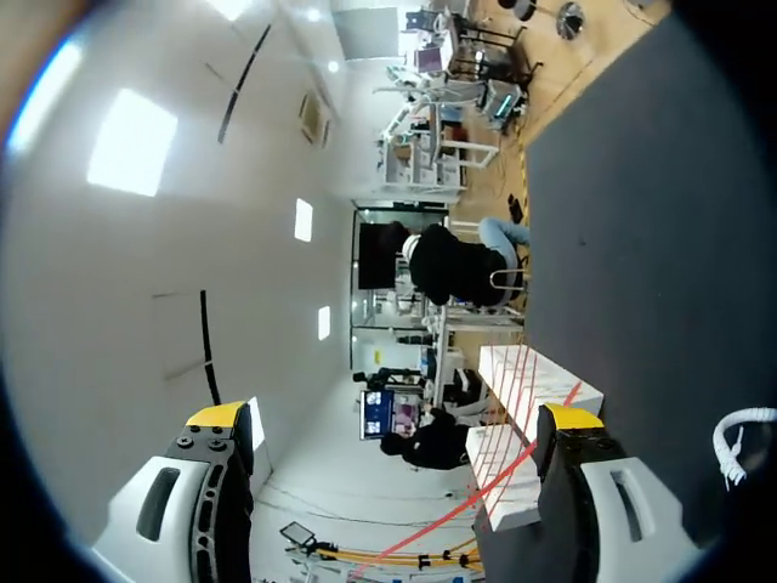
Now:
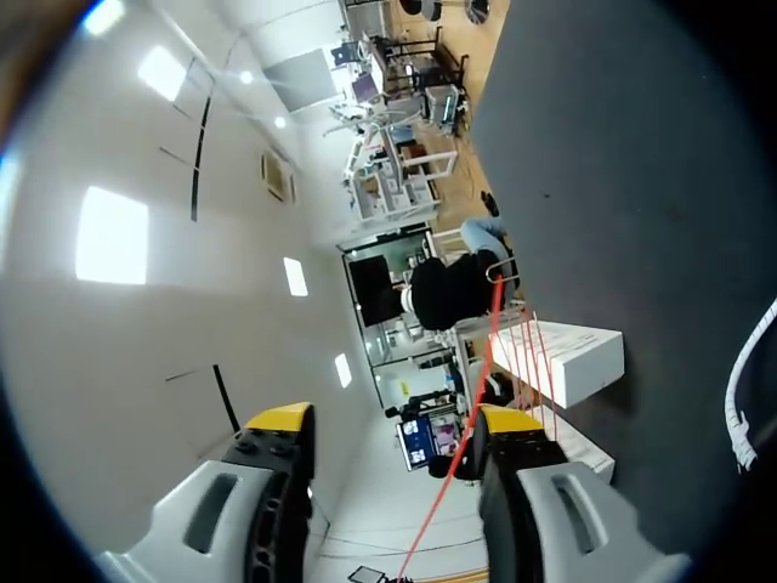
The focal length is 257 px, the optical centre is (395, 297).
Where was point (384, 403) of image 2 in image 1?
[354, 366]
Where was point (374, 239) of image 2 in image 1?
[390, 205]
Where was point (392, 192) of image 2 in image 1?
[422, 165]
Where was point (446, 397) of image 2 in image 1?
[414, 378]
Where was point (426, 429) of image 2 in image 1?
[388, 403]
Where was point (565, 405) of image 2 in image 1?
[532, 441]
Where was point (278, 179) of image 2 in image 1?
[314, 121]
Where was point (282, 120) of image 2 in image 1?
[335, 65]
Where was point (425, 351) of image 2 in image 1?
[407, 326]
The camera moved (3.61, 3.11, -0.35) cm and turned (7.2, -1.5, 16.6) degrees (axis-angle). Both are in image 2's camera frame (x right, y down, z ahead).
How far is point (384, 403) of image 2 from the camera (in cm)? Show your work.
Match in image 1: (354, 366)
Lens distortion: small
Without the rotation = (354, 366) rotated by (-7.2, 1.5, -16.6) degrees = (386, 410)
Disparity in y = 410 − 403 = 7 px, too small to triangulate
Estimated depth ≈ 566.7 cm
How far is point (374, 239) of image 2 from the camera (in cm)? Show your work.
Match in image 1: (390, 205)
Lens distortion: small
Without the rotation = (390, 205) rotated by (-7.2, 1.5, -16.6) degrees = (376, 244)
Disparity in y = 244 − 239 = 5 px, too small to triangulate
Estimated depth ≈ 578.1 cm
